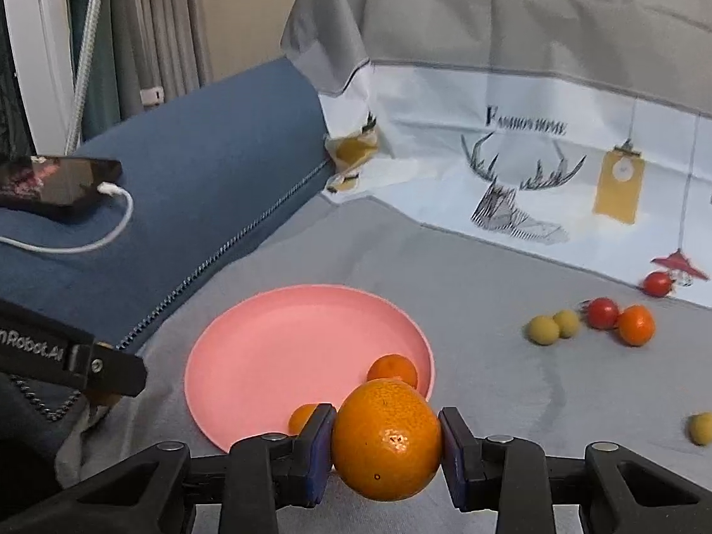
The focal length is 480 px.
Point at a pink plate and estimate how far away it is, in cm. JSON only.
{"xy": [285, 349], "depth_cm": 39.9}
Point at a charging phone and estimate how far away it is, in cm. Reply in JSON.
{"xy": [45, 185], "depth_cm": 31.0}
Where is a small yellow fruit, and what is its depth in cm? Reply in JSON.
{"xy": [542, 329], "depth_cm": 41.8}
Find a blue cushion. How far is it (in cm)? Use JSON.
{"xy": [222, 163], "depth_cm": 45.2}
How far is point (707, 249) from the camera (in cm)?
52.1
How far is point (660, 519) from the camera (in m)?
0.06
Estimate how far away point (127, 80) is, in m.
0.73
